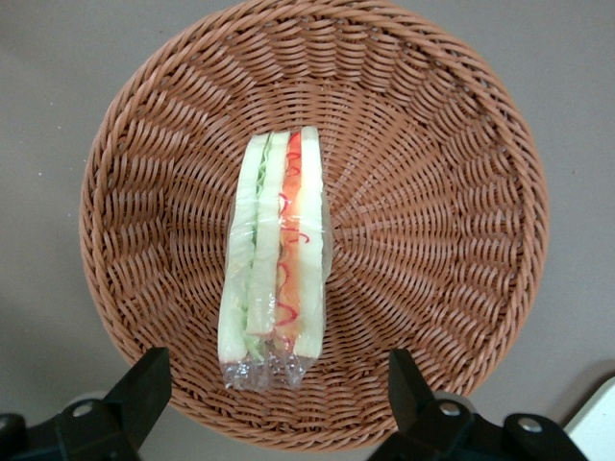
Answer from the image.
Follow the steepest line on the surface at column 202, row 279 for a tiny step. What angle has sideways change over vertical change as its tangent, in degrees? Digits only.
85

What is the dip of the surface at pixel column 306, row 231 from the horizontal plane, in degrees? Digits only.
38

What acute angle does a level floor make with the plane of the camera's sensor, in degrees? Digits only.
9

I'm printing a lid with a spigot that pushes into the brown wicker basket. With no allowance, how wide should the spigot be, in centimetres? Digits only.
27.2

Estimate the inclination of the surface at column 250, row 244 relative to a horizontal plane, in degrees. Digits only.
41

